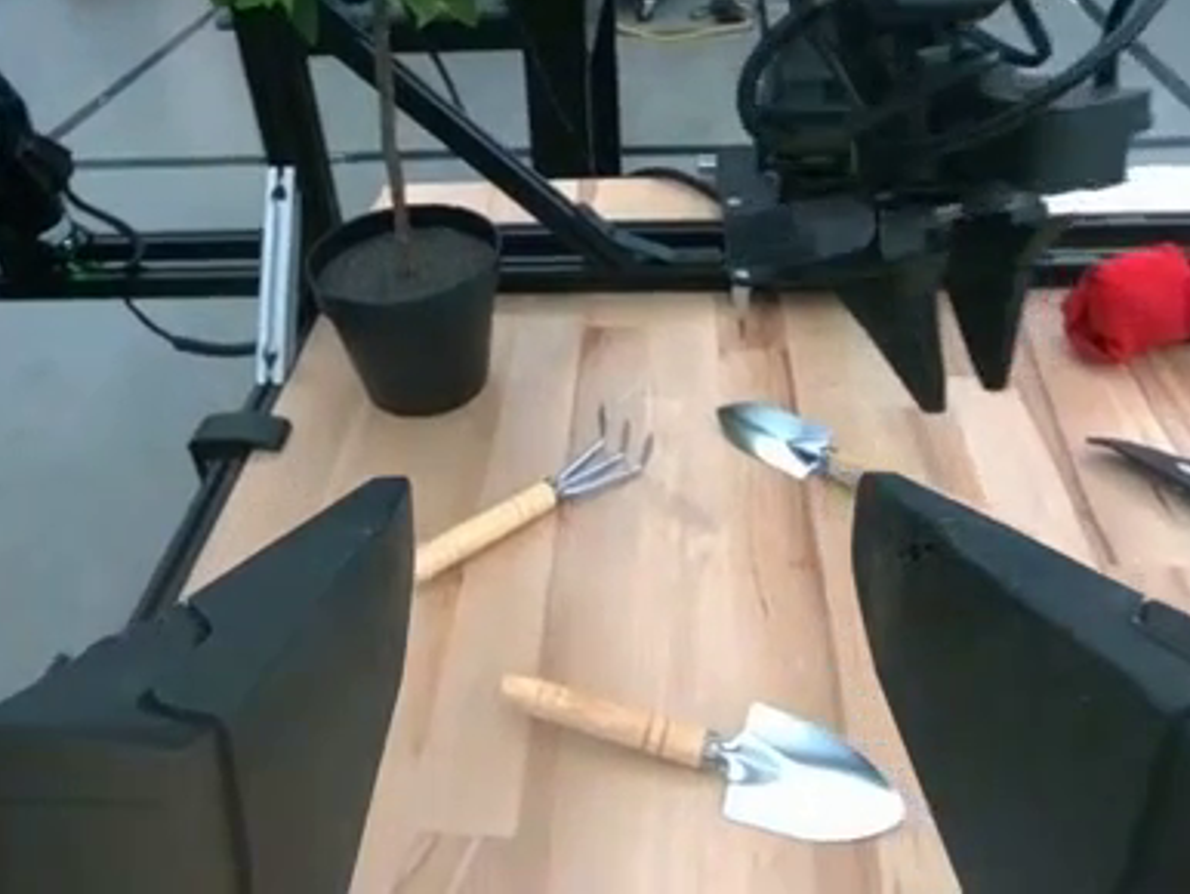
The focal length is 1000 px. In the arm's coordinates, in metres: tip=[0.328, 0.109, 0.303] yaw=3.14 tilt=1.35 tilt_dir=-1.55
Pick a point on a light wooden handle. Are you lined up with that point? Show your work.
Light wooden handle: at (639, 729)
Spot straight below the gripper: below the image
Gap right in the image ≈ 0.006 m
Gap up in the image ≈ 0.185 m
Image right, in the arm's axes = (cos(yaw), sin(yaw)) = (cos(3.14), sin(3.14)) = (-1.000, 0.002)
Image up, in the arm's axes = (-sin(yaw), cos(yaw)) = (-0.002, -1.000)
Move = gap right · image right + gap up · image up = 0.006 · (-1.000, 0.002) + 0.185 · (-0.002, -1.000) = (-0.006, -0.185) m
Target = tip + move = (0.328, 0.109) + (-0.006, -0.185) = (0.322, -0.076) m
Distance to move = √((-0.006)² + (-0.185)²) = 0.185 m
Lined up (within 0.02 m)? 0.185 ≥ 0.02, so no
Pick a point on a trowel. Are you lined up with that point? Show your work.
Trowel: at (812, 790)
Spot straight below the gripper: below the image
Gap right in the image ≈ 0.074 m
Gap up in the image ≈ 0.158 m
Image right, in the arm's axes = (cos(yaw), sin(yaw)) = (cos(3.14), sin(3.14)) = (-1.000, 0.002)
Image up, in the arm's axes = (-sin(yaw), cos(yaw)) = (-0.002, -1.000)
Move = gap right · image right + gap up · image up = 0.074 · (-1.000, 0.002) + 0.158 · (-0.002, -1.000) = (-0.074, -0.158) m
Target = tip + move = (0.328, 0.109) + (-0.074, -0.158) = (0.254, -0.049) m
Distance to move = √((-0.074)² + (-0.158)²) = 0.174 m
Lined up (within 0.02 m)? 0.174 ≥ 0.02, so no
